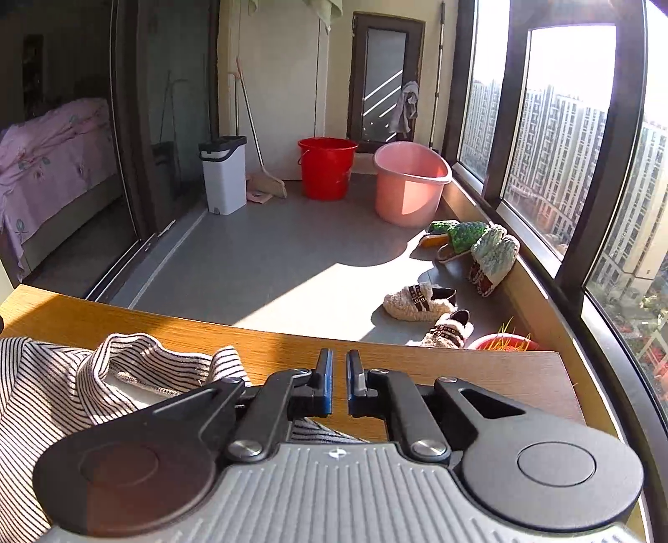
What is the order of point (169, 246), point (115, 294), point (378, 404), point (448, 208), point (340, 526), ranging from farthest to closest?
point (448, 208)
point (169, 246)
point (115, 294)
point (378, 404)
point (340, 526)

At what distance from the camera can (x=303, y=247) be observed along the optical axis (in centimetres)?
134.8

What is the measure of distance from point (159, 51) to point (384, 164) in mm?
1462

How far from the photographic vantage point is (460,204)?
1.400m

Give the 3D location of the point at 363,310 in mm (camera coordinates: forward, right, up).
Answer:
(1001, 72, -78)

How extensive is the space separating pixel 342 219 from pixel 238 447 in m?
1.565

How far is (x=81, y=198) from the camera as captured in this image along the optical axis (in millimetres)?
1195

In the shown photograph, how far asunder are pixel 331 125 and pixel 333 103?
5.82 inches

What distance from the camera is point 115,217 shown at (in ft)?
4.645

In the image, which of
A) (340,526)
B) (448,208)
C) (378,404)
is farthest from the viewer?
(448,208)

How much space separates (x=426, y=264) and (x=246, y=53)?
1.599 meters

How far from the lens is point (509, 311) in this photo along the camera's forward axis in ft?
2.976

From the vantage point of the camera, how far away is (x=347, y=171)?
62.31 inches

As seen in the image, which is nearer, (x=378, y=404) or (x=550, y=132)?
(x=378, y=404)

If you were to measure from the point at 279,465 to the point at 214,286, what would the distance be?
1175 millimetres

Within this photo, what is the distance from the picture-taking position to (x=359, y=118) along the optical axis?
5.687 feet

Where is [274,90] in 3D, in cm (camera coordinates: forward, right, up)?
(155.6, -40.0, 117.0)

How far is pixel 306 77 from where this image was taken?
5.022 ft

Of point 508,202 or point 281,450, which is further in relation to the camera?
point 508,202

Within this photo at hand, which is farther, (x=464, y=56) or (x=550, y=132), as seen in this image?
(x=464, y=56)

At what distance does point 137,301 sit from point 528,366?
127.0 cm

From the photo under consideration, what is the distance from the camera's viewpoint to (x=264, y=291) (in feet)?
3.605

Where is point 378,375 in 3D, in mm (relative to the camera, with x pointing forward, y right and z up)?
(98, 12, -29)
